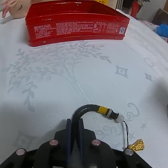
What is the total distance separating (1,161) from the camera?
75 mm

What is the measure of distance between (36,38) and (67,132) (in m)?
0.19

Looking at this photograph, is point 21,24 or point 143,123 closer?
point 143,123

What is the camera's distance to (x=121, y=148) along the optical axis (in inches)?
4.25

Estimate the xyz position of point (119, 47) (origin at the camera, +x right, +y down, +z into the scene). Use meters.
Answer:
(0.086, -0.090, 0.240)

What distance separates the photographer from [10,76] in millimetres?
152

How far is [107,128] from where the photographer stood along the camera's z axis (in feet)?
0.40

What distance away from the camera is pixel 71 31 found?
21.1cm

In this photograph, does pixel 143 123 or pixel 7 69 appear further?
pixel 7 69

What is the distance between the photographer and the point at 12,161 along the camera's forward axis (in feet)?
0.14

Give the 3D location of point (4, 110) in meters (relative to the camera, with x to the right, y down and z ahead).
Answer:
(-0.111, 0.034, 0.117)

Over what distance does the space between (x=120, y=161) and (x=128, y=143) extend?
0.07 m

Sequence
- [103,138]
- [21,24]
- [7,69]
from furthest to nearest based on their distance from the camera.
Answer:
[21,24] > [7,69] > [103,138]

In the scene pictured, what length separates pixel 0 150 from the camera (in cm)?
8.3

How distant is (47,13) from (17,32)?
151 millimetres

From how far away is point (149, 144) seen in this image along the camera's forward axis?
0.368ft

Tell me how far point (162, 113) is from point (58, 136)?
0.565 feet
